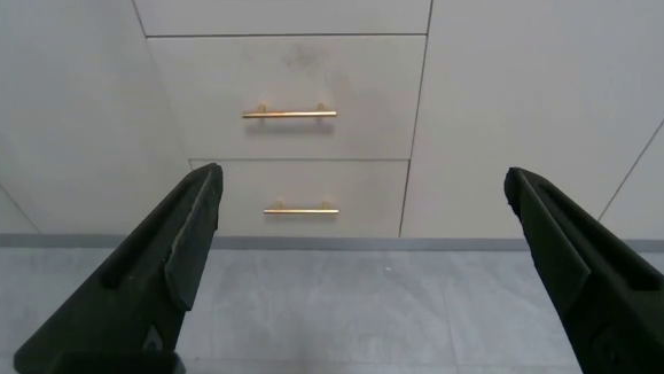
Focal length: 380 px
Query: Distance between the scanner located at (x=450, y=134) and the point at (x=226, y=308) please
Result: I can't tell, because I don't see any scanner.
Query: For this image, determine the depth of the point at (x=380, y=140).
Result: ~668 mm
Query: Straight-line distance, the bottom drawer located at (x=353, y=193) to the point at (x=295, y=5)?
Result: ~372 mm
